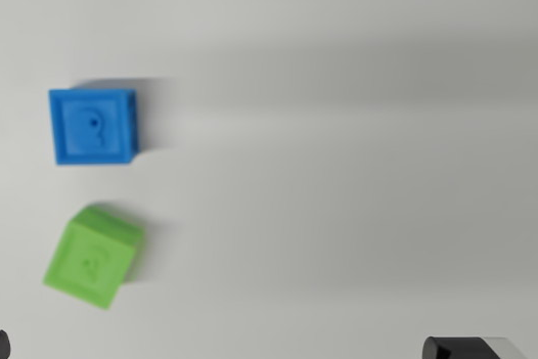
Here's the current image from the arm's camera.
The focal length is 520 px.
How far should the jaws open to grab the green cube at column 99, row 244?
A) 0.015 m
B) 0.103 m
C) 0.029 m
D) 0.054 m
D
